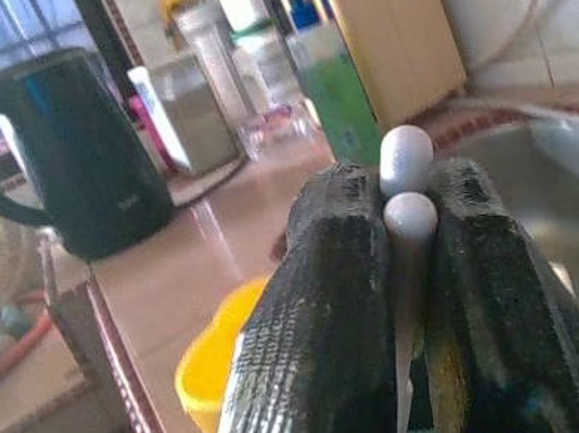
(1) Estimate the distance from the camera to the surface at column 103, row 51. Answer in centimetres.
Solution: The estimated depth of the surface at column 103, row 51 from the camera is 123.1 cm.
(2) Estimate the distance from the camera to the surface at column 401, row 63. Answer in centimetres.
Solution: The estimated depth of the surface at column 401, row 63 from the camera is 72.0 cm.
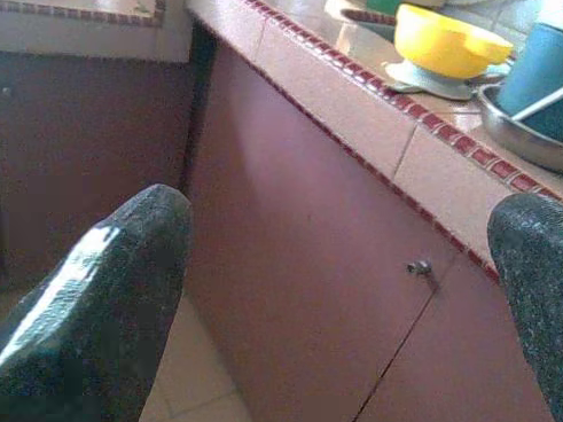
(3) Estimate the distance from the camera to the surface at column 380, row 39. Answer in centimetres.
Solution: The estimated depth of the surface at column 380, row 39 from the camera is 61.7 cm.
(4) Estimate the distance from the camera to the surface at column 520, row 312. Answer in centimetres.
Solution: The estimated depth of the surface at column 520, row 312 from the camera is 8.8 cm.
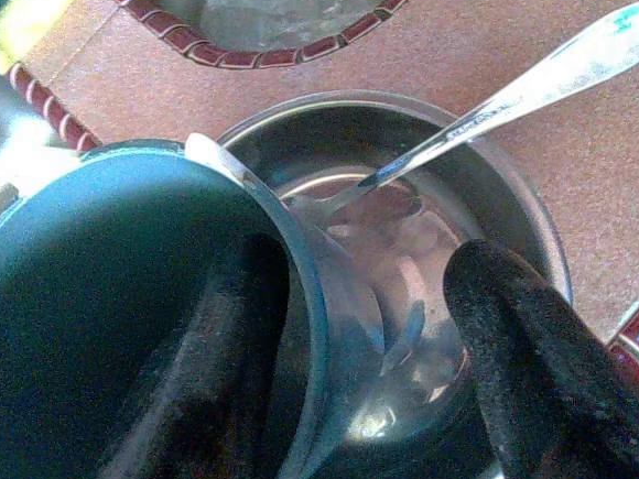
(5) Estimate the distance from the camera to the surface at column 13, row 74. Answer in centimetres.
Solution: The estimated depth of the surface at column 13, row 74 from the camera is 26.7 cm.
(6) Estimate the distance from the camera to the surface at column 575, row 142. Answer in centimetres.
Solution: The estimated depth of the surface at column 575, row 142 from the camera is 15.8 cm.
